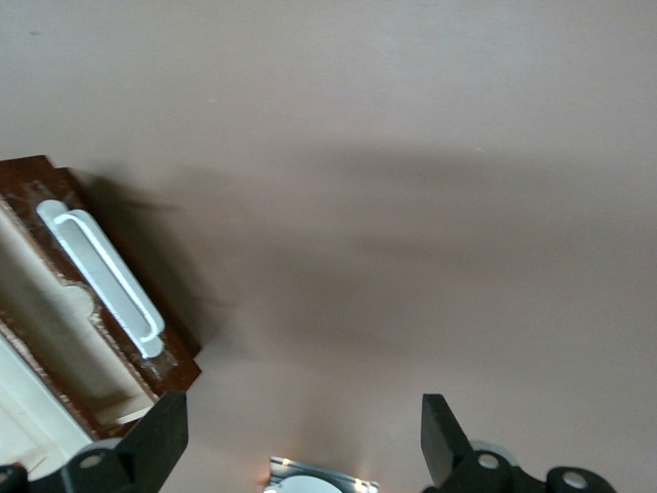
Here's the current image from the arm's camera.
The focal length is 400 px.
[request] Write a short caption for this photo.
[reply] A dark brown wooden piece with a white handle sits at the left against a plain greyish surface, with black gripper fingers below.
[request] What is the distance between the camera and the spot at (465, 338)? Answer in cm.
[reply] 55.8 cm
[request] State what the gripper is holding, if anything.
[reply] The gripper's fingers are spread apart and don't appear to be holding anything.
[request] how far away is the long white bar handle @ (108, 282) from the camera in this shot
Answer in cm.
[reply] 45.4 cm
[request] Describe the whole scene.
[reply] A plain greyish-beige surface with soft shadows fills most of the view. At the left is a worn, dark brown wooden piece with a white handle and pale areas beside it. Two black gripper fingers reach in from the bottom, with a small, partly visible shiny object between them at the lower edge.
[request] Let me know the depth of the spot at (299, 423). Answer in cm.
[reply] 71.0 cm
